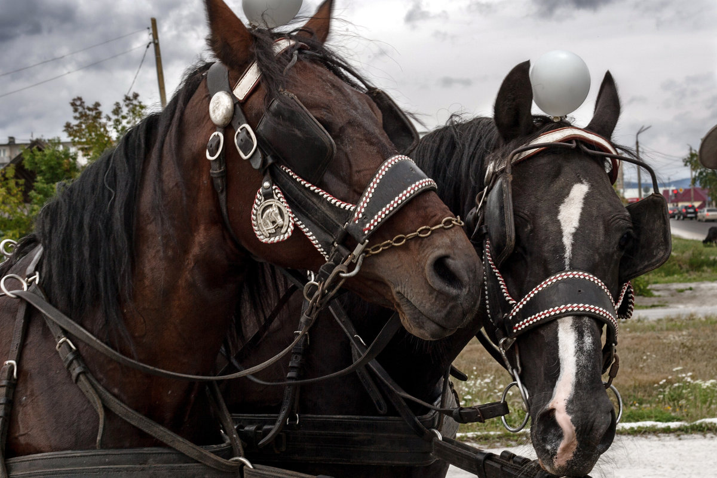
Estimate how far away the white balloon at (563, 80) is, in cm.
229.1
